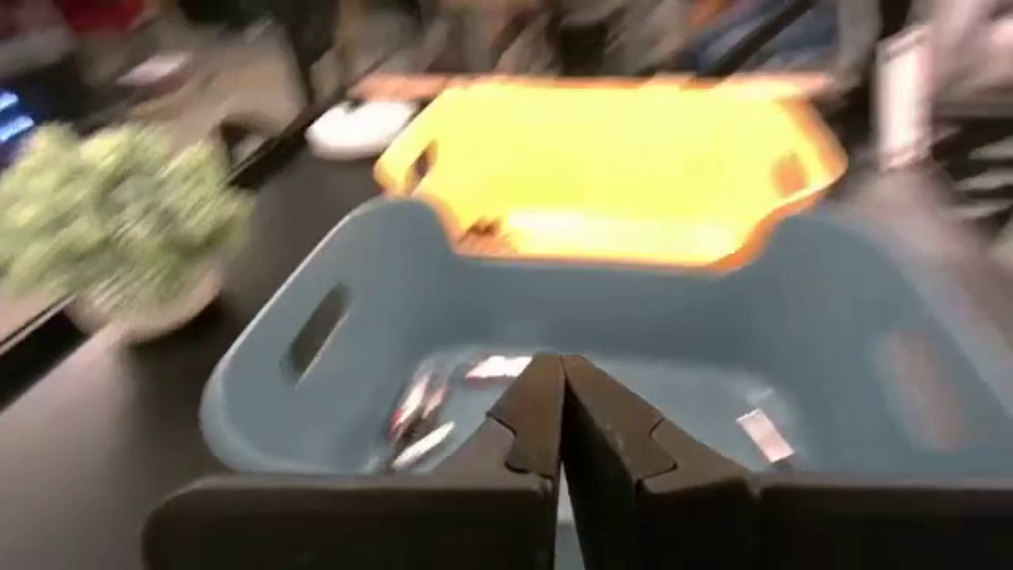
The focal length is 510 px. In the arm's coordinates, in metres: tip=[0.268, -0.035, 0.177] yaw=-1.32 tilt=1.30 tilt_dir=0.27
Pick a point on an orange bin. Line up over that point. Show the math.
Orange bin: at (644, 173)
Spot straight below the gripper: below the image
Gap right in the image: about 0.105 m
Gap up in the image: about 0.366 m
Image right, in the arm's axes = (cos(yaw), sin(yaw)) = (cos(-1.32), sin(-1.32)) = (0.248, -0.969)
Image up, in the arm's axes = (-sin(yaw), cos(yaw)) = (0.969, 0.248)
Move = gap right * image right + gap up * image up = 0.105 * (0.248, -0.969) + 0.366 * (0.969, 0.248) = (0.381, -0.011) m
New position = tip + move = (0.268, -0.035) + (0.381, -0.011) = (0.649, -0.046) m
Length of the move = sqrt(0.381^2 + (-0.011)^2) = 0.381 m
Already lined up (within 0.02 m)? 0.381 >= 0.02, so no
